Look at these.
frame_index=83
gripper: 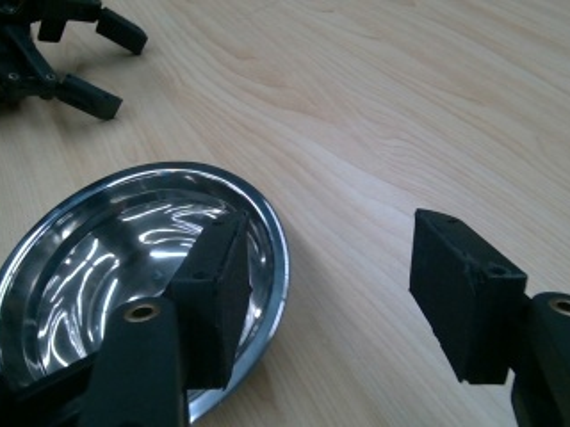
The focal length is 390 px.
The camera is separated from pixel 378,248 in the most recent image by 220 mm.
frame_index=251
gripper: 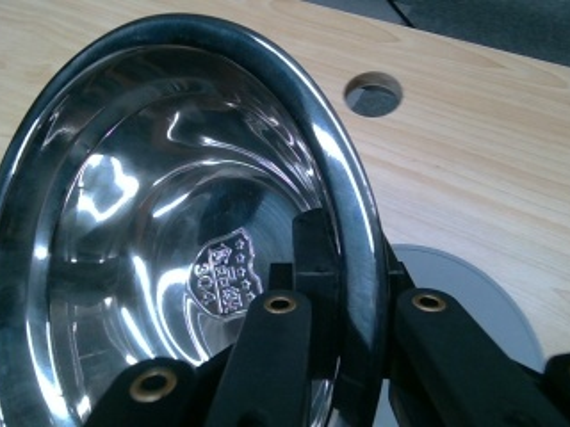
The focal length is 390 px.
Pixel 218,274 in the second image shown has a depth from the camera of 167 mm.
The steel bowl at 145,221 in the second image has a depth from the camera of 180 mm.
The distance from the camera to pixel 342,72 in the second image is 342 mm.
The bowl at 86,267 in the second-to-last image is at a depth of 209 mm.
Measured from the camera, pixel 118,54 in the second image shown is 126 mm away.
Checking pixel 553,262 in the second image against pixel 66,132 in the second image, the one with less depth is pixel 66,132 in the second image.
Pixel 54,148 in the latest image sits 169 mm from the camera.
